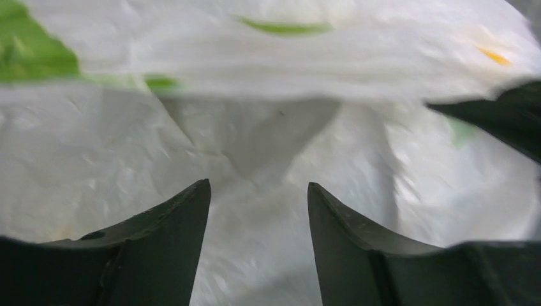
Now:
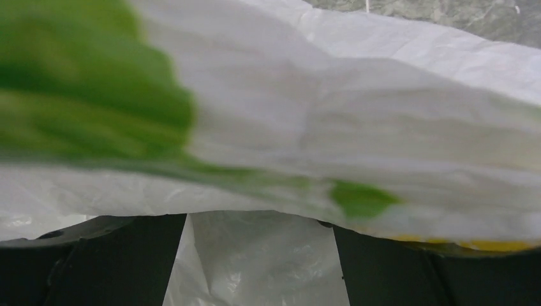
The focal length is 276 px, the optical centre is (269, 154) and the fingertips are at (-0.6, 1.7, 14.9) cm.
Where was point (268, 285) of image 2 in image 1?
[229, 127]
